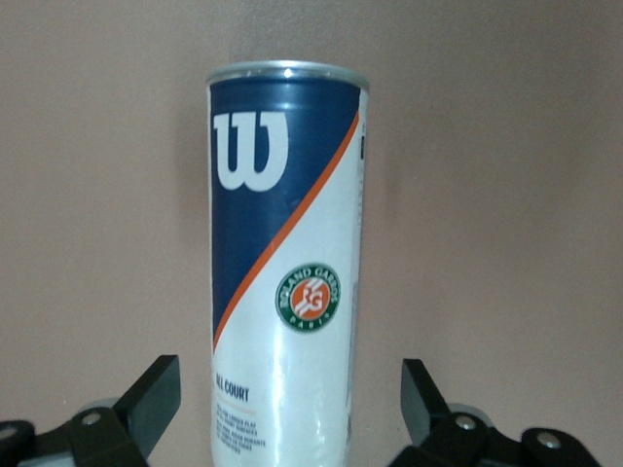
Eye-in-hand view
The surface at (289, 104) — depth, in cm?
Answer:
~14.3 cm
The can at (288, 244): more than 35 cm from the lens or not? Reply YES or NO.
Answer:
NO
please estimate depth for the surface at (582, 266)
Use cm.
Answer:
~23.1 cm
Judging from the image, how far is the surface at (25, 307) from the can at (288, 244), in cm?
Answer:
~19.0 cm
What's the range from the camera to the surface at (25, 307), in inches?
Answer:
~9.1 in
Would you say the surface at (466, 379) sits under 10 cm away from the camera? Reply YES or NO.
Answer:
NO
